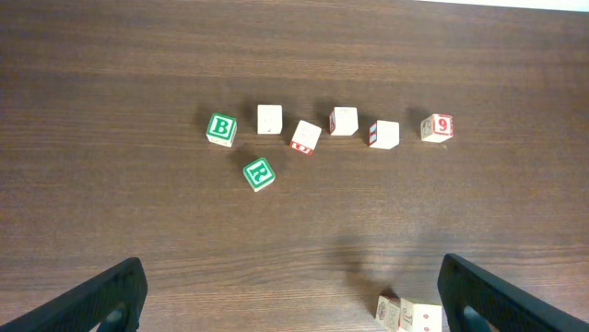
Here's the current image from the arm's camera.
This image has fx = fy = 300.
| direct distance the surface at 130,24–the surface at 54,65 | 11.2 centimetres |
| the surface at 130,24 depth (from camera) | 41.8 centimetres |
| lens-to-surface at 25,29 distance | 39.6 centimetres |
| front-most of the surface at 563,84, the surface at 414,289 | The surface at 414,289 |
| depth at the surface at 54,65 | 39.1 centimetres |
